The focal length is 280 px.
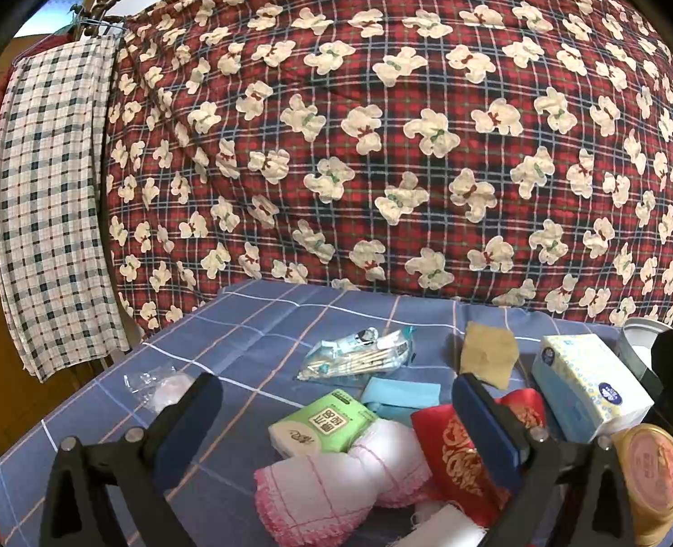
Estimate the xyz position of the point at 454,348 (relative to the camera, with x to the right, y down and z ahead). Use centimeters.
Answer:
(13.6, 8.4, 29.0)

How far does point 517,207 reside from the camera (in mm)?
329

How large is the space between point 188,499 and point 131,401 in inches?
5.03

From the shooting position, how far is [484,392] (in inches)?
3.32

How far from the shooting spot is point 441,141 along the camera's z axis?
0.327 metres

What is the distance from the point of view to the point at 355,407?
7.32 inches

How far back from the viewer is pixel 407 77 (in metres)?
0.310

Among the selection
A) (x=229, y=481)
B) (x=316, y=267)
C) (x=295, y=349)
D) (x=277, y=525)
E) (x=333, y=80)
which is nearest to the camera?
(x=277, y=525)

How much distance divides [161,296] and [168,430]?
68.2cm

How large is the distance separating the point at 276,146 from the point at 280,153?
0.013m

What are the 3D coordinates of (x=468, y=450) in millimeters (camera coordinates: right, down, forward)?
(65, 86, 104)

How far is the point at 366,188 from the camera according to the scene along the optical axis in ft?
1.273

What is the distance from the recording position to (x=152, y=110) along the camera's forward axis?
0.482 meters

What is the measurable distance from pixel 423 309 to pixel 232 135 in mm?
420

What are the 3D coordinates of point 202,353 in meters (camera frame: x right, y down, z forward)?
(-0.152, 0.088, 0.278)

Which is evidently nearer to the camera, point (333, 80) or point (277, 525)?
point (277, 525)

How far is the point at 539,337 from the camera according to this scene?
0.301m

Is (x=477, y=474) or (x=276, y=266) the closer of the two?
(x=477, y=474)

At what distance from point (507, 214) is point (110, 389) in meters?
0.544

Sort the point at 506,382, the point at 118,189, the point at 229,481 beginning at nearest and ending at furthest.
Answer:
the point at 229,481, the point at 506,382, the point at 118,189

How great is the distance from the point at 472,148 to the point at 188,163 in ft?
1.750

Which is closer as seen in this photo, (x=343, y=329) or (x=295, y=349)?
(x=295, y=349)

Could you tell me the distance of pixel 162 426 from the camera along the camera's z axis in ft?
0.199
